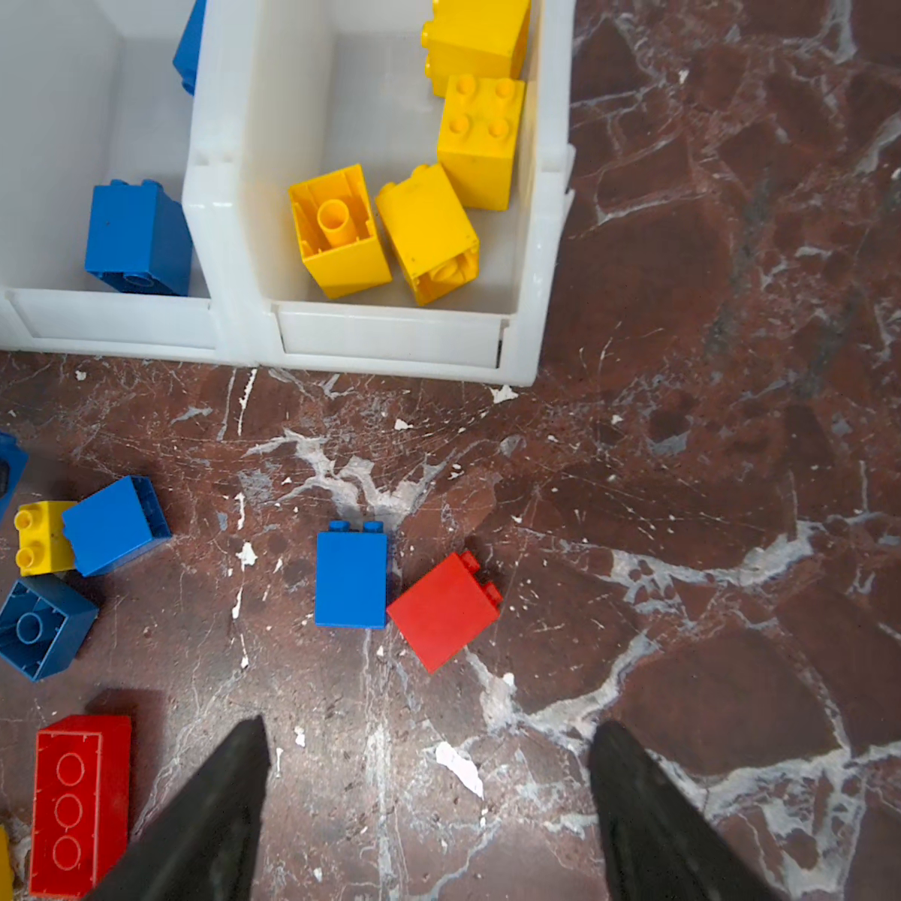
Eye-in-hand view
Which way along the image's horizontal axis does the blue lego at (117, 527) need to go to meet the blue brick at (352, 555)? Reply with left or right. right
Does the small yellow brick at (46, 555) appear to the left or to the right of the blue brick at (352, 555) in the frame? left
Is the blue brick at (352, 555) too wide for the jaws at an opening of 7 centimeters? nope
